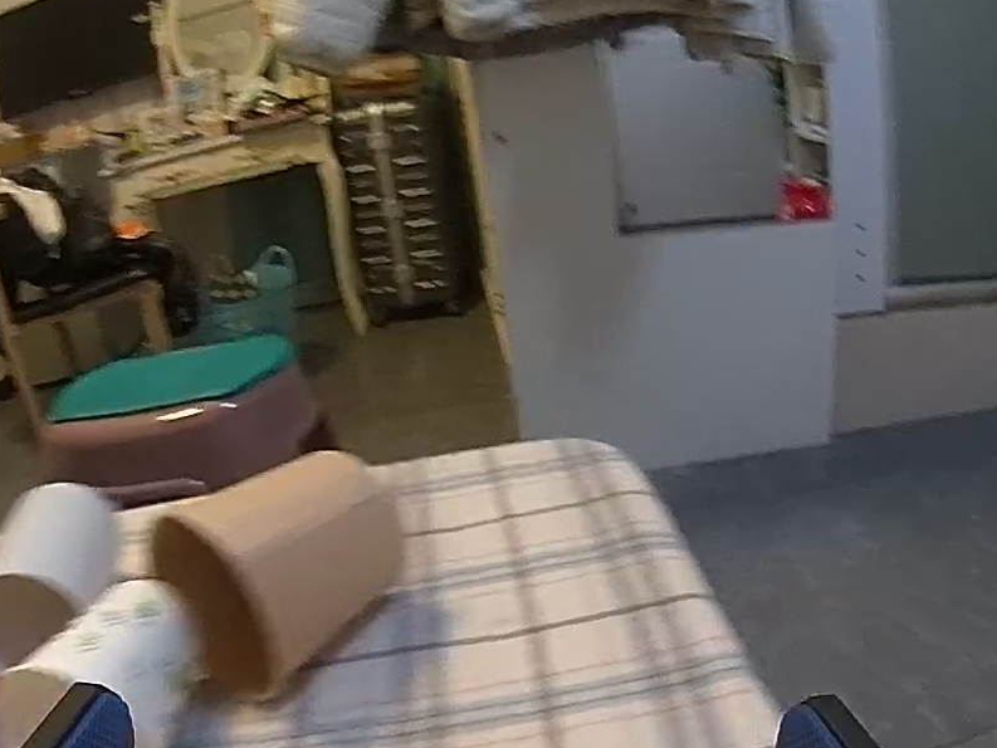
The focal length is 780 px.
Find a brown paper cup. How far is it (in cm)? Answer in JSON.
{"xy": [280, 558], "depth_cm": 29.1}
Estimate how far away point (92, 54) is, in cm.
233.3
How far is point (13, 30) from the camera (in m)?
2.25
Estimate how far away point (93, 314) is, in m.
2.48
